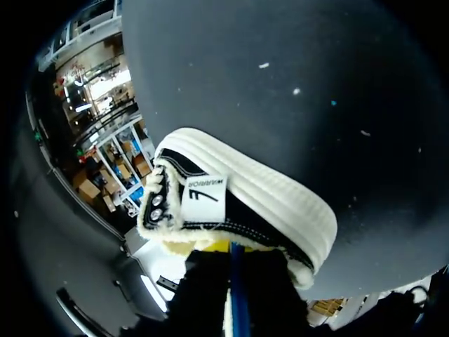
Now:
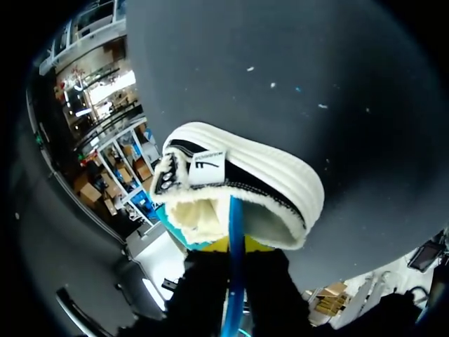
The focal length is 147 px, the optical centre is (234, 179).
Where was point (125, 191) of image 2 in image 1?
[124, 187]
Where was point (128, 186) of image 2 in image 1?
[126, 182]
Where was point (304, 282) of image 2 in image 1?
[303, 292]
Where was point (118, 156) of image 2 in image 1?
[117, 152]
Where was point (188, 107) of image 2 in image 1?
[183, 111]
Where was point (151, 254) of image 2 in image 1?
[149, 250]
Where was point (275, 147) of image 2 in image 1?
[286, 170]
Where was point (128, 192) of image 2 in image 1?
[127, 188]
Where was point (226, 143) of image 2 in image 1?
[227, 164]
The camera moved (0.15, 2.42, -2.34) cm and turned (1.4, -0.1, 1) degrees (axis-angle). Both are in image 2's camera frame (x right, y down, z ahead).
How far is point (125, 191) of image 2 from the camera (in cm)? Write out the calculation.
Match in image 1: (124, 187)
Lens distortion: too large to triangulate
Depth by eye ≈ 240.6 cm
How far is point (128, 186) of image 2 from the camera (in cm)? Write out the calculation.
Match in image 1: (126, 182)
Lens distortion: too large to triangulate
Depth by eye ≈ 247.7 cm
